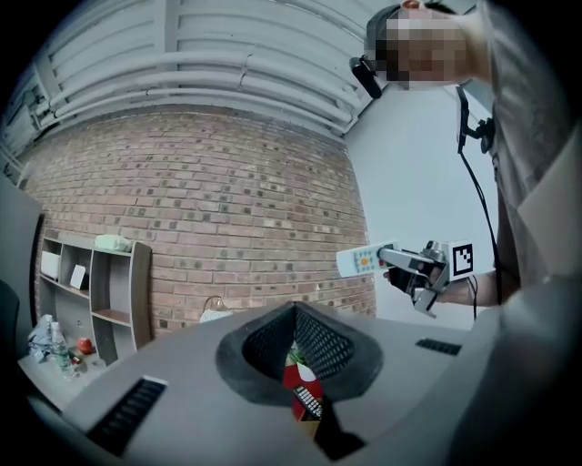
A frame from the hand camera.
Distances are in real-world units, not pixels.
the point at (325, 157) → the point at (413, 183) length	75 cm.
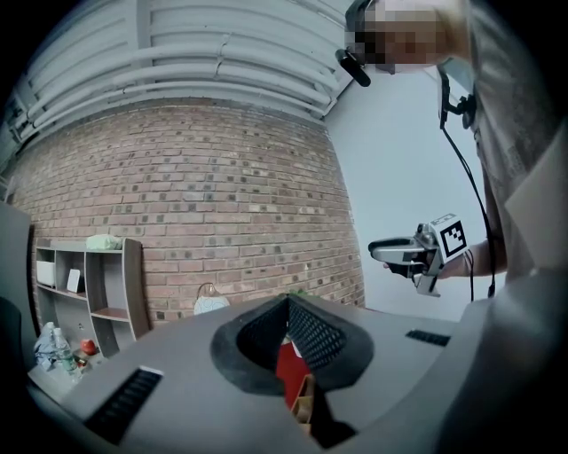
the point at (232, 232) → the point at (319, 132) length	131 cm.
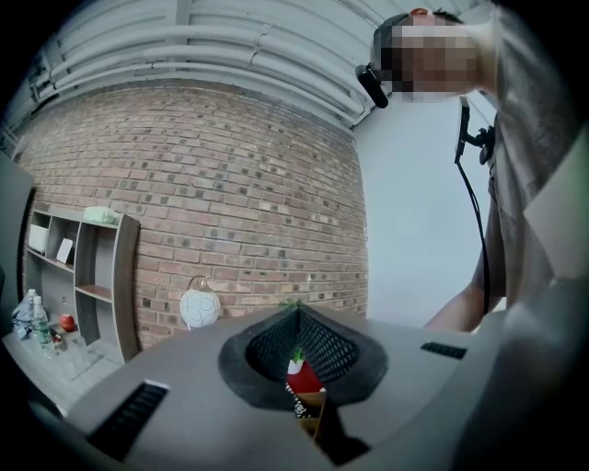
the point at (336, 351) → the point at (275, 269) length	65 cm.
